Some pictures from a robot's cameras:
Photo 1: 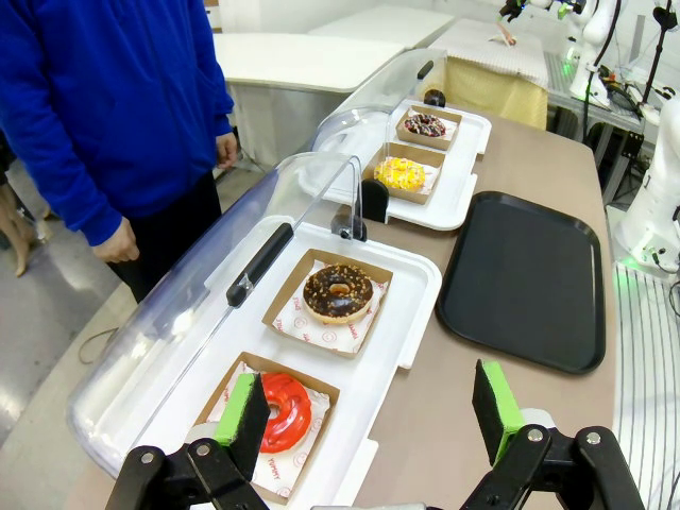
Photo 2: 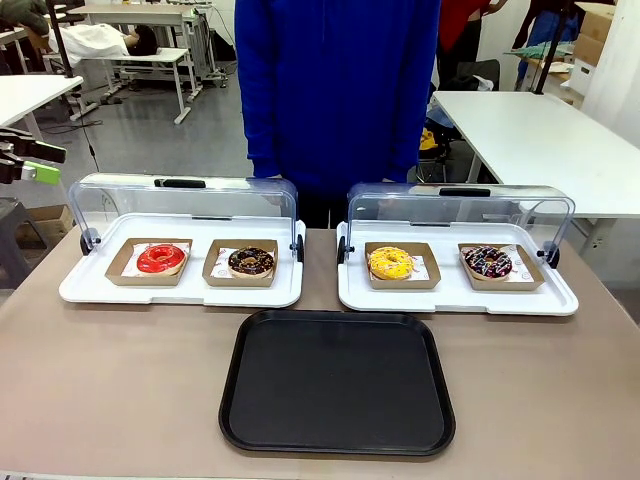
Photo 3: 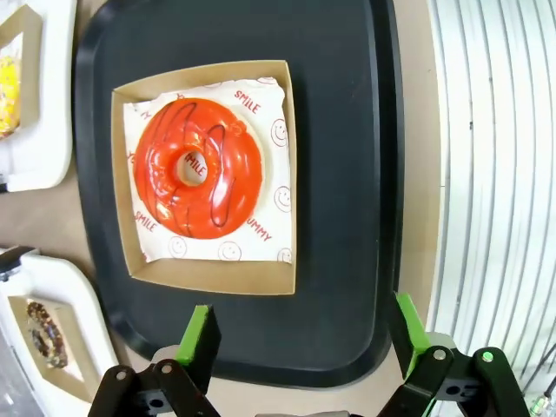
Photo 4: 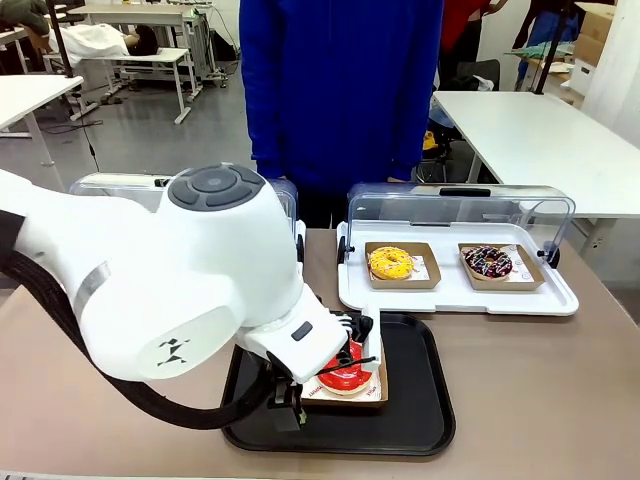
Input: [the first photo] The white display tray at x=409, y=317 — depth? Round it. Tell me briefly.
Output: Close to 51cm.
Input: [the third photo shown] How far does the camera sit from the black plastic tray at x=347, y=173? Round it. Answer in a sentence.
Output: The depth is 21cm.
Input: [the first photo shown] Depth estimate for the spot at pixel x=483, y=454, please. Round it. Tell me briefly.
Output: Somewhere near 38cm.
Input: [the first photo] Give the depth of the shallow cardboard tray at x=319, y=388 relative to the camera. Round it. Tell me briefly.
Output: 42cm.
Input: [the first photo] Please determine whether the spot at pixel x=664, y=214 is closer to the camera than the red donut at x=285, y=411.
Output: no
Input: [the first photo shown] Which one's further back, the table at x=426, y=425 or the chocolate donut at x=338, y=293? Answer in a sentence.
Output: The chocolate donut is the more distant one.
